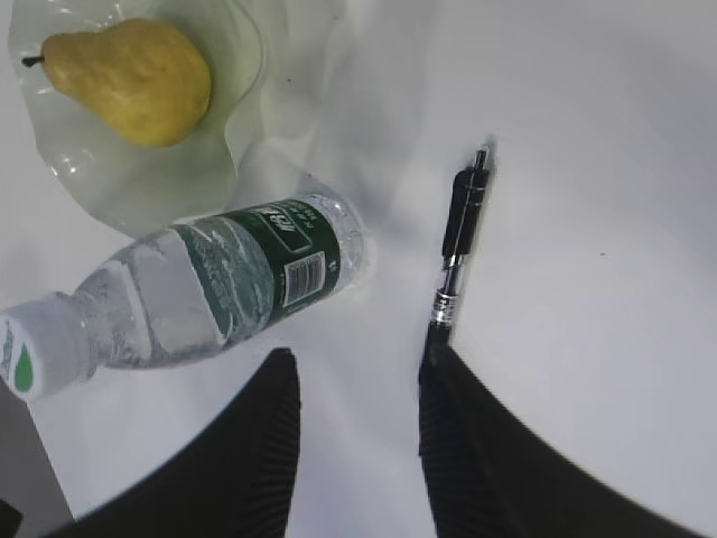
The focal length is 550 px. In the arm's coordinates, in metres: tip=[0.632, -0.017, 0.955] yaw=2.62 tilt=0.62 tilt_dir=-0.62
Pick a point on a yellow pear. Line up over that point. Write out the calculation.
Yellow pear: pixel (129, 79)
Where the gripper would land: (560, 194)
Error right in the image ≈ -0.223 m
Error up in the image ≈ 0.043 m
Image right, in the arm's axes = (cos(yaw), sin(yaw)) = (cos(2.62), sin(2.62)) = (-0.867, 0.498)
Image up, in the arm's axes = (-sin(yaw), cos(yaw)) = (-0.498, -0.867)
Move = error right * image right + error up * image up = -0.223 * (-0.867, 0.498) + 0.043 * (-0.498, -0.867) = (0.172, -0.148) m
Target = tip + move = (0.632, -0.017) + (0.172, -0.148) = (0.804, -0.165) m
Length of the move = sqrt(0.172^2 + (-0.148)^2) = 0.227 m
Lined up to begin with (within 0.02 m)? 0.227 >= 0.02, so no
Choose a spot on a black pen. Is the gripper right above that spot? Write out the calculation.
Black pen: pixel (459, 240)
Where the gripper would land: (560, 194)
Error right in the image ≈ -0.043 m
Error up in the image ≈ -0.028 m
Image right, in the arm's axes = (cos(yaw), sin(yaw)) = (cos(2.62), sin(2.62)) = (-0.867, 0.498)
Image up, in the arm's axes = (-sin(yaw), cos(yaw)) = (-0.498, -0.867)
Move = error right * image right + error up * image up = -0.043 * (-0.867, 0.498) + (-0.028) * (-0.498, -0.867) = (0.051, 0.003) m
Target = tip + move = (0.632, -0.017) + (0.051, 0.003) = (0.683, -0.014) m
Length of the move = sqrt(0.051^2 + 0.003^2) = 0.051 m
Lined up (within 0.02 m)? 0.051 >= 0.02, so no
